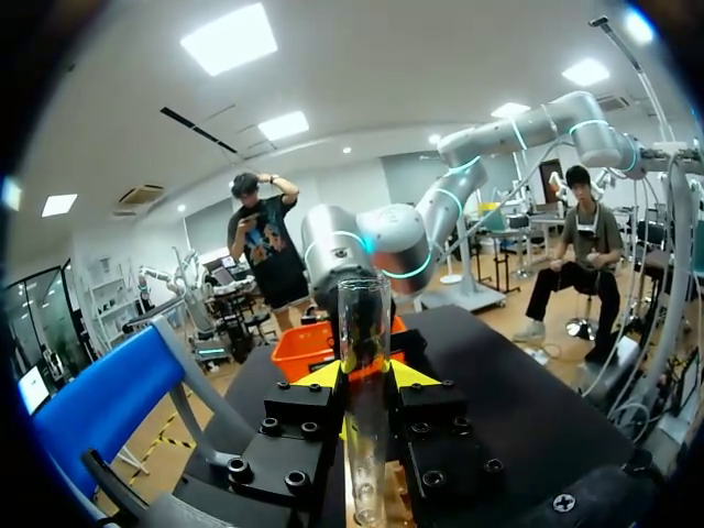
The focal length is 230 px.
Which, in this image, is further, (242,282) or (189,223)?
(189,223)

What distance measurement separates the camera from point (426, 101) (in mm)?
2539

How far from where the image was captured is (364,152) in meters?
4.40

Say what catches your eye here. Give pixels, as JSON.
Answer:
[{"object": "tube", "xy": [365, 329]}]

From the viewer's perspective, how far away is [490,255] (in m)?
4.22

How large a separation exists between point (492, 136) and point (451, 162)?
0.14 m

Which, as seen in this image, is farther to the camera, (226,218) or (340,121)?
(226,218)

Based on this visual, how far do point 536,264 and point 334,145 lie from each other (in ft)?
12.87

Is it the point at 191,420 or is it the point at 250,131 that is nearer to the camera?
the point at 191,420

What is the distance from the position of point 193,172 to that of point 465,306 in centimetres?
422.4

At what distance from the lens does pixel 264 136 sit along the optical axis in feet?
8.69

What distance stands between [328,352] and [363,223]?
9.91 inches

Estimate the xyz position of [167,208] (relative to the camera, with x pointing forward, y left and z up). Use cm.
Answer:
(337.2, 399.0, 136.9)

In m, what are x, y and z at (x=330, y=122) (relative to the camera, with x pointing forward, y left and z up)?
(2.830, 0.474, 2.206)

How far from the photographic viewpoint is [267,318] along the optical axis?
236.6 centimetres

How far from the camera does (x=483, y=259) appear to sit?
4105 mm

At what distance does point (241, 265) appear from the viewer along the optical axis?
16.139ft

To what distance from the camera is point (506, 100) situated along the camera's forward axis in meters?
2.30
